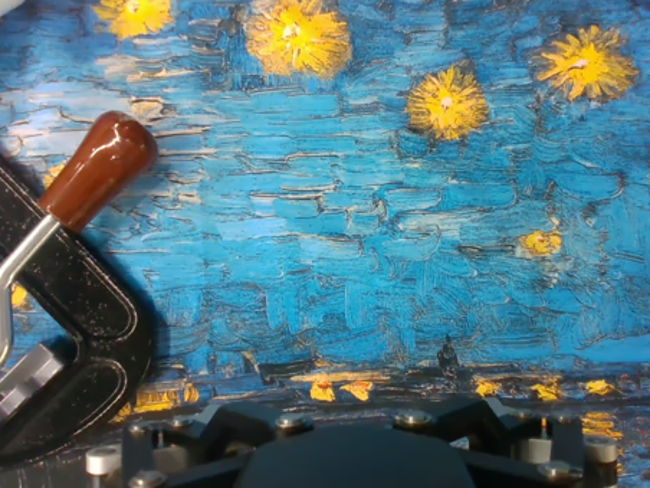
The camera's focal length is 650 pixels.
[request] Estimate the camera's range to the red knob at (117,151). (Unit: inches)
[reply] From the lens, the red knob at (117,151) is about 14.9in away.
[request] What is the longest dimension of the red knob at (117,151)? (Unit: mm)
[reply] In real life, the red knob at (117,151) is about 71mm long.
